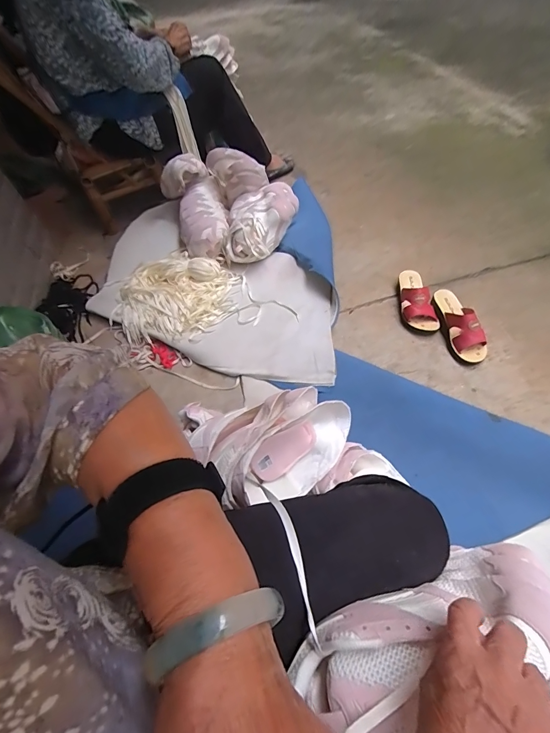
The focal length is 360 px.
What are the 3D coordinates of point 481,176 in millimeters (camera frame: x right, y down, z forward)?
(757, -697, 1317)

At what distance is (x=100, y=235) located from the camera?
132.2cm

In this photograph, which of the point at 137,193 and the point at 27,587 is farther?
the point at 137,193

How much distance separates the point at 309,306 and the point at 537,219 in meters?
0.850

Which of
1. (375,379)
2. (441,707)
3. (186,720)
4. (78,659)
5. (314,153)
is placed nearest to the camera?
(186,720)

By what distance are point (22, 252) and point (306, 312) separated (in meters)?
0.861

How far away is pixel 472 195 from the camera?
1.258m

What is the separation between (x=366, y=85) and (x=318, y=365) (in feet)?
5.554

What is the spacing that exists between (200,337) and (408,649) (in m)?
0.835

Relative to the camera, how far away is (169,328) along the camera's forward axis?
1.013m

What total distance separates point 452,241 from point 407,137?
0.711 metres

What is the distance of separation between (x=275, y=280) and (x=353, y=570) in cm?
85.8

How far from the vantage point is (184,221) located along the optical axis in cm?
112.2

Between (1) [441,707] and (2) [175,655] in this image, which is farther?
(1) [441,707]

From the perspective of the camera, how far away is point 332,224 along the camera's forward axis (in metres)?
1.243

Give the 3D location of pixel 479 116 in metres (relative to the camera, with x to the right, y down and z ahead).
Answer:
(0.903, -1.105, 1.589)

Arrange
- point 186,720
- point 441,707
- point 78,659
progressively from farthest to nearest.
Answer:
1. point 441,707
2. point 78,659
3. point 186,720

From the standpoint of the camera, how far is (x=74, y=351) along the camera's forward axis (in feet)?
0.778

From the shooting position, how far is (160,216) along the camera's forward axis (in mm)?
1286

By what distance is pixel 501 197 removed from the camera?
125.3 centimetres

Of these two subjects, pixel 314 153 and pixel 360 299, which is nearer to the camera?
pixel 360 299

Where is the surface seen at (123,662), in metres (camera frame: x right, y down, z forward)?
(-0.081, 0.158, 0.191)

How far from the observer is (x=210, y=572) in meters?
0.163
